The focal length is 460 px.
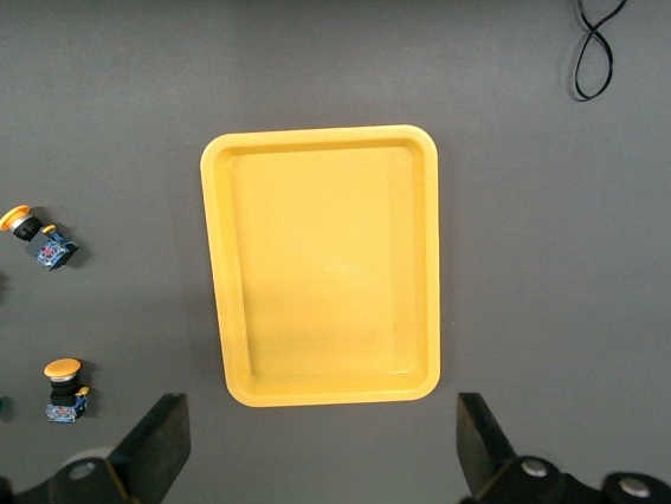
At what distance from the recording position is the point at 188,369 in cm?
60.2

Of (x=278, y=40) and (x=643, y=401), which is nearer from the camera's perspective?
(x=278, y=40)

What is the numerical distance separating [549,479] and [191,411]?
591 mm

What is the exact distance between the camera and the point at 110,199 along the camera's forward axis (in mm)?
557

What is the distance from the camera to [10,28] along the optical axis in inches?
20.42

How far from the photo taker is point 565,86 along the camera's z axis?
51.0 cm

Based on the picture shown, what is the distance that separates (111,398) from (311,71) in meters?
0.49

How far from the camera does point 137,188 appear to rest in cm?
55.2

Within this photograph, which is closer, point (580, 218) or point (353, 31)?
point (353, 31)

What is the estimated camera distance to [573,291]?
0.56 m

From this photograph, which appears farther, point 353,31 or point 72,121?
point 72,121

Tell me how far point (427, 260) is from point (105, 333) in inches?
16.53

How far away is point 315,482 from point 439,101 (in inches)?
20.62

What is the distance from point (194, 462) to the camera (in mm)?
631

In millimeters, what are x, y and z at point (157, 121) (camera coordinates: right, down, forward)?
(-207, -153, 534)

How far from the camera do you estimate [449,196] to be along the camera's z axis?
541mm

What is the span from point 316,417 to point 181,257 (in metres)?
0.27

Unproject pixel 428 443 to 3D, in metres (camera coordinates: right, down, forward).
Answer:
(0.126, 0.257, 0.613)

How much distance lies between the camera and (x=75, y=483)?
102 mm

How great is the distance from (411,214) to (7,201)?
492 mm

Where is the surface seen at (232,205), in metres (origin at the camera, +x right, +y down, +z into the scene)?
(-0.122, -0.056, 0.548)
